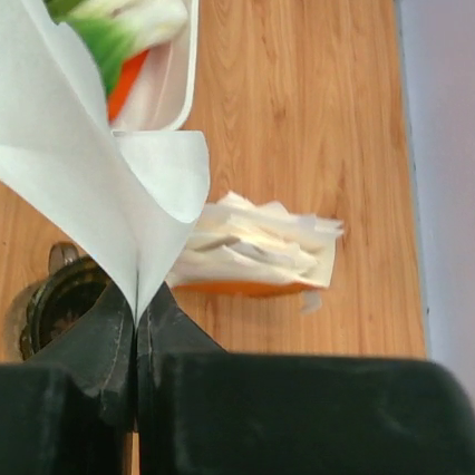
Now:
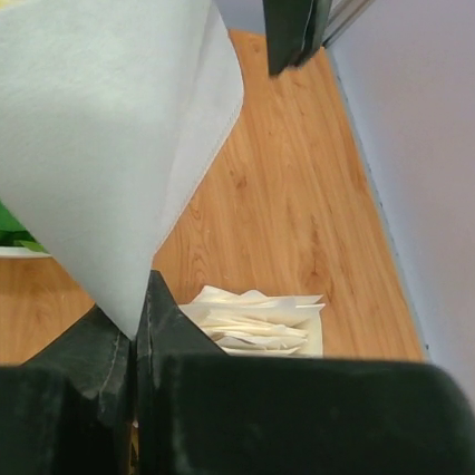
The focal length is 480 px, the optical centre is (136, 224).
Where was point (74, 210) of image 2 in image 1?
moved
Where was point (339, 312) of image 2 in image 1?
[350, 258]
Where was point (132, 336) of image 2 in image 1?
on the gripper
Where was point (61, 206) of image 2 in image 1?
moved
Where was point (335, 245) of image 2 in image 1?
[360, 195]
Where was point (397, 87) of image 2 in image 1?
[461, 47]
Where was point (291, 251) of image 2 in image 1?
[316, 190]
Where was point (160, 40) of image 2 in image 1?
out of view
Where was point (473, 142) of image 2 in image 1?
out of view
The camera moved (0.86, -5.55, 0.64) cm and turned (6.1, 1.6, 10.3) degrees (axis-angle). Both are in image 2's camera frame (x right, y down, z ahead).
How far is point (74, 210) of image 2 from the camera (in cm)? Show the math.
In image 1: it moved, so can't triangulate
Estimated depth ~ 7.7 cm
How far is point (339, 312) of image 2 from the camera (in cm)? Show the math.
In image 1: (350, 258)
Lens distortion: small
Corrected for the turn = (350, 258) rotated by (-6.1, -1.6, -10.3) degrees = (343, 271)
Shift in y = 271 - 312 = -41 px
Pixels from centre = 271 - 224 = 47 px
Depth = (focal length * move down - pixels from centre * move ahead) / shift = (480 * (-5.55) - 47 * 0.64) / (-41) = (-2664 - 30.08) / (-41) = -2694.08 / (-41) = 65.7 cm
